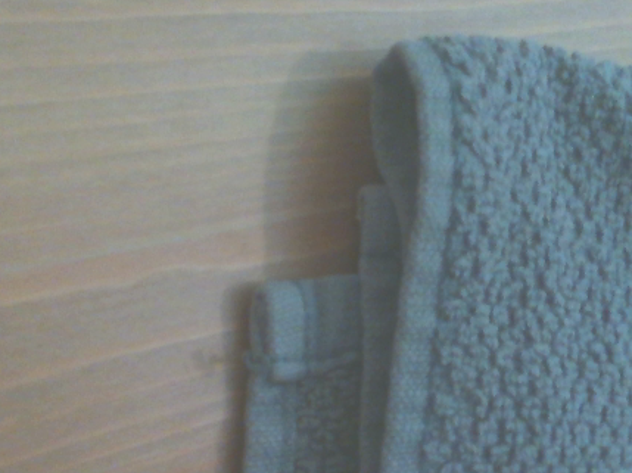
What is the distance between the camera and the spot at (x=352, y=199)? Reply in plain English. Estimated at 0.167 m.
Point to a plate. The camera can't see the plate from here.
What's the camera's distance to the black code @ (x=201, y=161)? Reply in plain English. I don't see the black code anywhere in the frame.
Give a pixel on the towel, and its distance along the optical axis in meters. (x=567, y=351), 0.162 m
